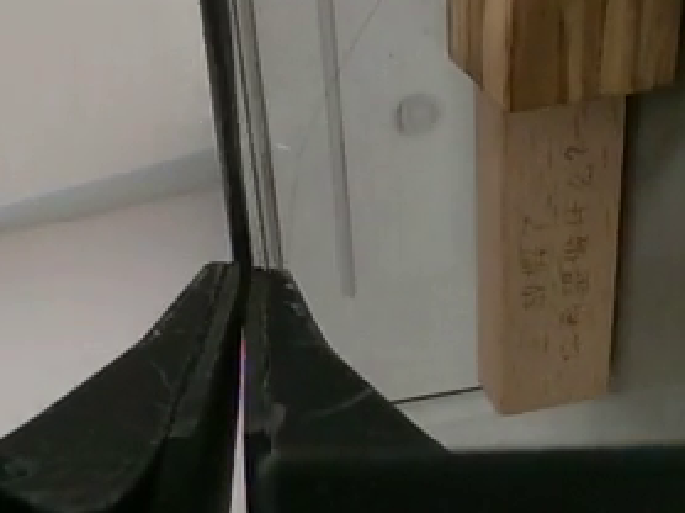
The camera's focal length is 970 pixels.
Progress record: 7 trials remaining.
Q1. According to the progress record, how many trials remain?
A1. There are 7 trials remaining.

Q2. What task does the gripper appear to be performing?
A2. Possibly gripping or approaching a panel's edge.

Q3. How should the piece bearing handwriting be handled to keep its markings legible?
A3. Grip its unmarked sides gently.

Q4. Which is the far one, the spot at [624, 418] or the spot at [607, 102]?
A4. spot at [624, 418]

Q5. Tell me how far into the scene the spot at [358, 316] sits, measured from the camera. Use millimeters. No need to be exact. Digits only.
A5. 195

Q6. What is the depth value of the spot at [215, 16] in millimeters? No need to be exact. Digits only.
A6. 154

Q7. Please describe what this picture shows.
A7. Black gripper fingers meet near the dark edge of a pale panel, with a handwritten-on wooden block and a striped wooden piece to the right.

